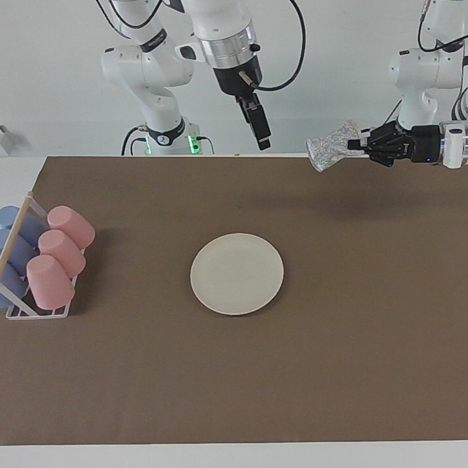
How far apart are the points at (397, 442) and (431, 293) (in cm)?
35.2
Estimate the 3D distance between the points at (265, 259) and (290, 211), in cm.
17.8
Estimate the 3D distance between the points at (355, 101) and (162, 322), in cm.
136.4
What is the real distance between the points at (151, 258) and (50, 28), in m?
1.111
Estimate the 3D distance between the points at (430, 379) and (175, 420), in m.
0.540
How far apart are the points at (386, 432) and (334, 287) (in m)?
0.337
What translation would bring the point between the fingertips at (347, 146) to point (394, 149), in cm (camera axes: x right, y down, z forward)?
8.9, 1.3, -3.4
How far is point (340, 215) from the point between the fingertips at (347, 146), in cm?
31.4
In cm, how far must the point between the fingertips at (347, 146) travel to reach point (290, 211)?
34.0
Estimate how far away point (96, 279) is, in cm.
98.6
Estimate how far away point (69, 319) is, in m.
0.924
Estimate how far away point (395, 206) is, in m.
1.141
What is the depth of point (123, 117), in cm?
185.1
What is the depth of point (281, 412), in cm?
81.7
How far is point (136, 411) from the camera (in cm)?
81.2
